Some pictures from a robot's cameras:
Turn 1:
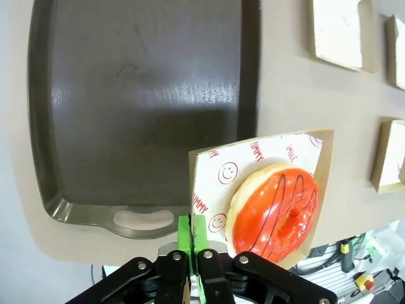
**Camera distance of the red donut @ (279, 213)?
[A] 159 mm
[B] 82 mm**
[A] 159 mm

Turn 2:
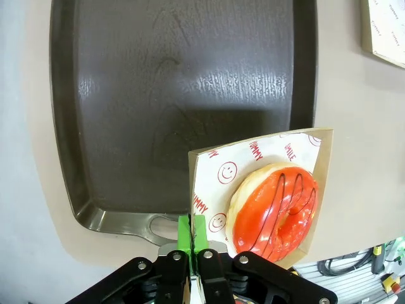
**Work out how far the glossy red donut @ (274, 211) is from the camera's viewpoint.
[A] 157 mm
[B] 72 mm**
[A] 157 mm

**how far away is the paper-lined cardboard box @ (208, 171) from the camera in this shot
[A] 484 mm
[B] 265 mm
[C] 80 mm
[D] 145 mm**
[D] 145 mm

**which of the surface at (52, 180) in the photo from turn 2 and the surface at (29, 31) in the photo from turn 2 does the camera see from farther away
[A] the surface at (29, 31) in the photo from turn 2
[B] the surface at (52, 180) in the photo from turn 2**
[B] the surface at (52, 180) in the photo from turn 2

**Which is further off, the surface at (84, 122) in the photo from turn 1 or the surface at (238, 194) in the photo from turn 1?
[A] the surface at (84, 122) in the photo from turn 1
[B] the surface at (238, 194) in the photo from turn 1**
[A] the surface at (84, 122) in the photo from turn 1

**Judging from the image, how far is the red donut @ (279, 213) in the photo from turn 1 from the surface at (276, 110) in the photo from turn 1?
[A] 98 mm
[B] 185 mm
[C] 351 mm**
[B] 185 mm

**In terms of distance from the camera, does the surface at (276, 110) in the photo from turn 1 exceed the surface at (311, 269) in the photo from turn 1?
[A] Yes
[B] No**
[B] No

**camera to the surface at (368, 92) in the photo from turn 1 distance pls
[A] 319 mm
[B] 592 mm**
[A] 319 mm

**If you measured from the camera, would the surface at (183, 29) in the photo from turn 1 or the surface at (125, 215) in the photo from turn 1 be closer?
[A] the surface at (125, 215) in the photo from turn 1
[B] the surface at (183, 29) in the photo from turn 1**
[B] the surface at (183, 29) in the photo from turn 1

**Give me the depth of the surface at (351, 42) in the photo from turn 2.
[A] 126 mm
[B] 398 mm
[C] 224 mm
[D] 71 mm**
[C] 224 mm

